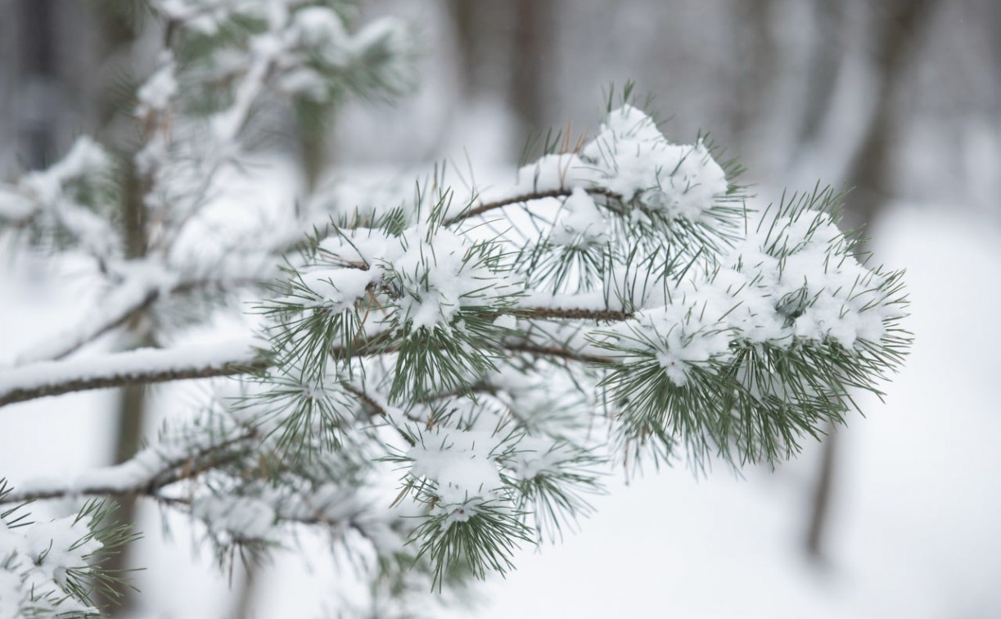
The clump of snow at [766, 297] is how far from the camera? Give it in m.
Approximately 0.528 m.
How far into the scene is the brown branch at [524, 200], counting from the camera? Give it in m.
Approximately 0.617 m.
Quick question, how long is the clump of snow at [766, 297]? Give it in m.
Approximately 0.171 m.
